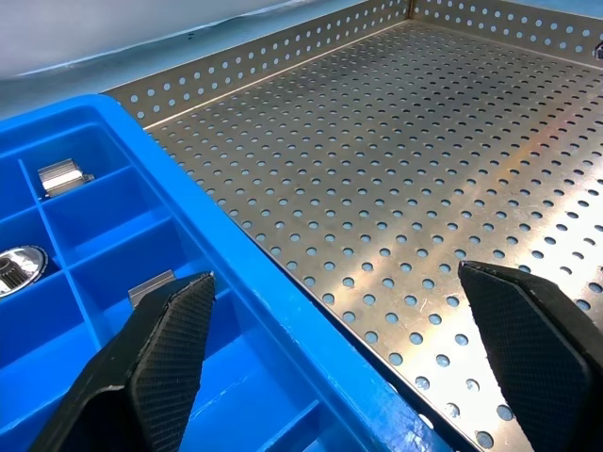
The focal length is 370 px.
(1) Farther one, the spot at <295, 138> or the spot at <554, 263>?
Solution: spot at <295, 138>
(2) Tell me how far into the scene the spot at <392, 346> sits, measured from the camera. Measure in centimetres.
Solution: 18.7
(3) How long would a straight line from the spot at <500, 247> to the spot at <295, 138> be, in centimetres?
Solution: 18.3
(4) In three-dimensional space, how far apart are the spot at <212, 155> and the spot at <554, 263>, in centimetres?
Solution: 25.9
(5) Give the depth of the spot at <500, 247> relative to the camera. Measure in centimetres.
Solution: 22.8
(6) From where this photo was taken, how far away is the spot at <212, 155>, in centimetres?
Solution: 31.5
